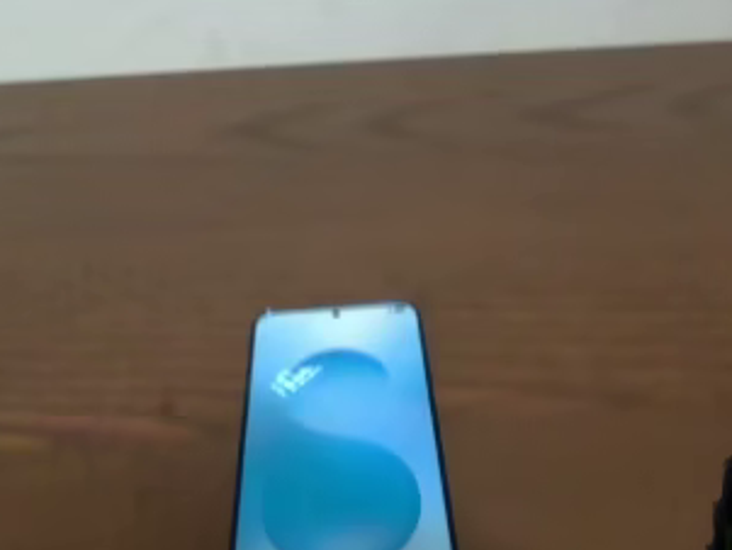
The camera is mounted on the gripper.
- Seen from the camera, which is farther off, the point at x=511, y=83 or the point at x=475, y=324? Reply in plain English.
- The point at x=511, y=83 is more distant.
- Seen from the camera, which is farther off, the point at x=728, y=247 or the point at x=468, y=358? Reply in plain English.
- The point at x=728, y=247 is more distant.
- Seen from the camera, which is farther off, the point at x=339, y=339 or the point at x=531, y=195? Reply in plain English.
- The point at x=531, y=195 is more distant.
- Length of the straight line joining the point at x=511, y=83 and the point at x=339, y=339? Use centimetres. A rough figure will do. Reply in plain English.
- Somewhere around 29 cm.
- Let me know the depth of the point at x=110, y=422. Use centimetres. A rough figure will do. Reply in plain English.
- It's about 32 cm away.
